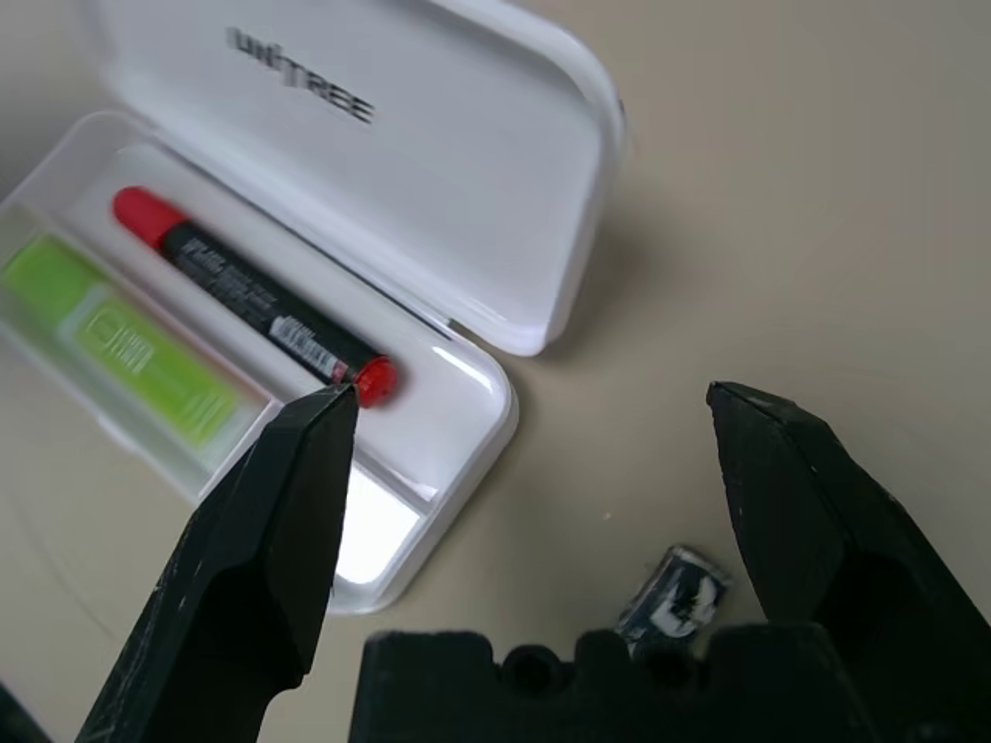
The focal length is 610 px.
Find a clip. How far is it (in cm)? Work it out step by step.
Location: (674, 596)
Edges: (643, 585), (702, 628)
Size in pixels = sqrt((702 - 643)^2 + (628 - 585)^2) = 73 px
Actual size ≈ 1.9 cm
Depth = focal length * actual size / size in pixels = 610 * 1.9 / 73 = 15.9 cm
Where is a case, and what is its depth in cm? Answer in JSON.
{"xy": [466, 431], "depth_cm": 18.4}
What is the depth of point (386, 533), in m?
0.18
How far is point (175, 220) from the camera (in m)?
0.21
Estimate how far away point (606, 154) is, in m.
0.13
